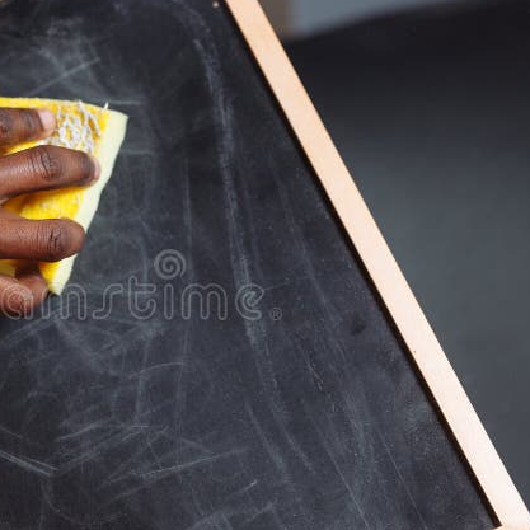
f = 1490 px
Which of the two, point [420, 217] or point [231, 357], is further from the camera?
point [420, 217]

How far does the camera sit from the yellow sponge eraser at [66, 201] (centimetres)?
77.2 centimetres

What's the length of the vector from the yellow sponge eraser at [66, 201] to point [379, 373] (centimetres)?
18.2 centimetres

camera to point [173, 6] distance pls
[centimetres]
82.4 centimetres

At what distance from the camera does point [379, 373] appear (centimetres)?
75.2 centimetres

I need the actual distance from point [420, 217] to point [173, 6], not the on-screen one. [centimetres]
28.0 centimetres

